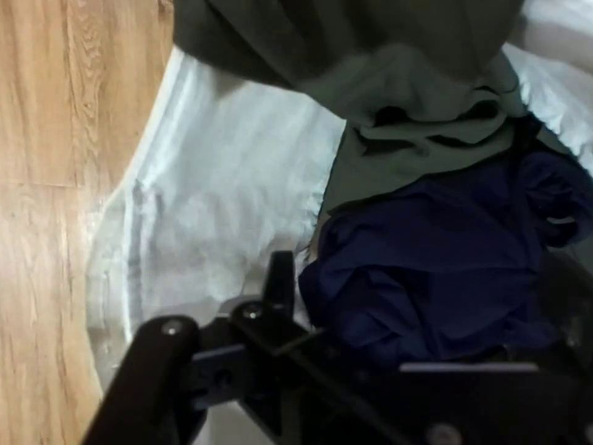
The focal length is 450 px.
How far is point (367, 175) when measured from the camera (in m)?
0.344

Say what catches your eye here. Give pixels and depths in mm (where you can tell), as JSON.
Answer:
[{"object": "crumpled dark navy cloth", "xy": [436, 248], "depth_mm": 342}, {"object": "pale-lined bag", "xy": [232, 167]}]

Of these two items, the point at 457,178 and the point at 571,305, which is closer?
the point at 571,305

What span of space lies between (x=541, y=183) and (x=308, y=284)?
0.195 meters

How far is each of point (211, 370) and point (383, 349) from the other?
269 millimetres

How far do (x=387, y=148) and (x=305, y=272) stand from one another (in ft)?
0.405

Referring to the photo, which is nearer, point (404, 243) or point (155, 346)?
point (155, 346)

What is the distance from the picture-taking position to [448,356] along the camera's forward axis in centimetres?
35.9

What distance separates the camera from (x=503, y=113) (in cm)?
28.2

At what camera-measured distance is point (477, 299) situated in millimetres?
351

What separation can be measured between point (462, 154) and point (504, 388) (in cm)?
25.2

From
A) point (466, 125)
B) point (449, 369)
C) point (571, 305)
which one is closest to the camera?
point (449, 369)

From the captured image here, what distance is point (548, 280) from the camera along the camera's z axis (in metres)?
0.148

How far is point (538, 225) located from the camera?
0.326m

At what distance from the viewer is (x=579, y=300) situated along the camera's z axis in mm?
128

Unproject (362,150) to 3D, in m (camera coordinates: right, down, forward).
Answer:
(0.049, -0.053, 0.333)

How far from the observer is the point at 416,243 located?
1.135 feet

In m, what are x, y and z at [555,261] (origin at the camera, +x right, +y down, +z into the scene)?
(0.086, 0.013, 0.144)
